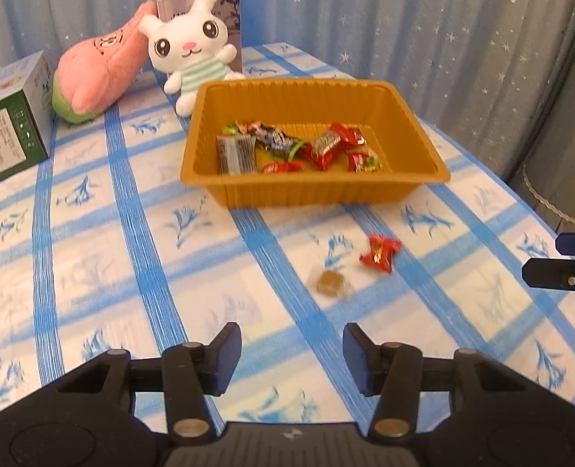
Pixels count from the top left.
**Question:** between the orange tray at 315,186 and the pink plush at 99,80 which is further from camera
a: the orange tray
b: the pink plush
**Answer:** b: the pink plush

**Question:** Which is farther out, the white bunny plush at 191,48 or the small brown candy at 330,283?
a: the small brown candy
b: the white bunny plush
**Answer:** b: the white bunny plush

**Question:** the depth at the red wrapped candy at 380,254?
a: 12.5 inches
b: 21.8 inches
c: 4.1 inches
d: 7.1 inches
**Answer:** a: 12.5 inches

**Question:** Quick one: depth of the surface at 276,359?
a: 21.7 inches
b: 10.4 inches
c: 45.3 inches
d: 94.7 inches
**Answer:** b: 10.4 inches

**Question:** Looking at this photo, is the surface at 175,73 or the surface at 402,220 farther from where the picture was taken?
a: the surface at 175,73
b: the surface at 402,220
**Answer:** a: the surface at 175,73

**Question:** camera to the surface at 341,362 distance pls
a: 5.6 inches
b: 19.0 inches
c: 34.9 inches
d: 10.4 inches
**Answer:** d: 10.4 inches

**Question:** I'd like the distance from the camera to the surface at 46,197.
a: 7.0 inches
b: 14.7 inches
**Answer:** b: 14.7 inches

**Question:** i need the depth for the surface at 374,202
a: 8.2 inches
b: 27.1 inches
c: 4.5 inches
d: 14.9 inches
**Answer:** d: 14.9 inches

